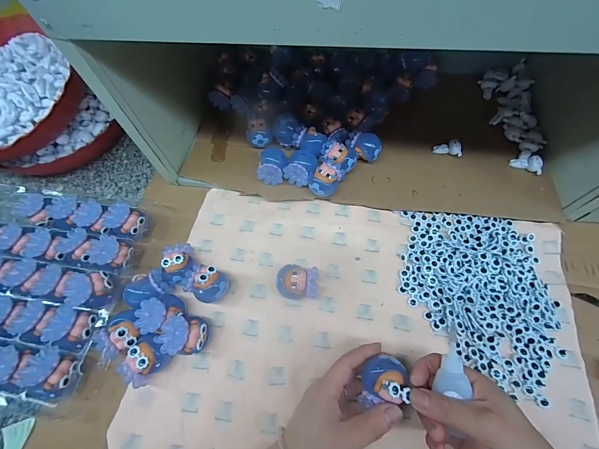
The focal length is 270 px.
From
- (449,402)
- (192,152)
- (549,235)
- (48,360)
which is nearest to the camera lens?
(449,402)

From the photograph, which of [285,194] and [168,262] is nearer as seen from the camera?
[168,262]

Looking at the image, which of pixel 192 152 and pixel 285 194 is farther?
pixel 192 152

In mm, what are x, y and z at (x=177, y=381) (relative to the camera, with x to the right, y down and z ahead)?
(-138, 177, 301)

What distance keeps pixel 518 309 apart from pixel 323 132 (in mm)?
334

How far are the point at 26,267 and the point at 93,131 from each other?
0.22 meters

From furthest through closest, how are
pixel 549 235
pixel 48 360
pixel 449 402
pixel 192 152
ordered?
pixel 192 152, pixel 549 235, pixel 48 360, pixel 449 402

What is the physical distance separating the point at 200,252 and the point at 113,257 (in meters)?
0.10

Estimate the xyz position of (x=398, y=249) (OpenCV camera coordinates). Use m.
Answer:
(0.132, 0.034, 0.355)

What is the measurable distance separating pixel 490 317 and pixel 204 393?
33.7cm

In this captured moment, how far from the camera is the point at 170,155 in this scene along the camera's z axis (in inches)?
15.18

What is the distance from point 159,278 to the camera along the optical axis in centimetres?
32.1

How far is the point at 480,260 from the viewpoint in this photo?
1.067 ft

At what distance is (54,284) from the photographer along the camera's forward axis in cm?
31.6

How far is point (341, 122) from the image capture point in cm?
40.8

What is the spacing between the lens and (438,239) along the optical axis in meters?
0.35

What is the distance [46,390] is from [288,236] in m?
0.30

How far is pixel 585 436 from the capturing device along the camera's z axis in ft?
0.85

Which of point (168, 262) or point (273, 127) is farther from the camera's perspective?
point (273, 127)

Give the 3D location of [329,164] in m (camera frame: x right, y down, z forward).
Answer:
(0.041, -0.083, 0.366)

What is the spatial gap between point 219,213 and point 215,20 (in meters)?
0.25

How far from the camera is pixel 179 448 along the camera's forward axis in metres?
0.27

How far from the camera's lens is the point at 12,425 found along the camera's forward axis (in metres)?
0.29
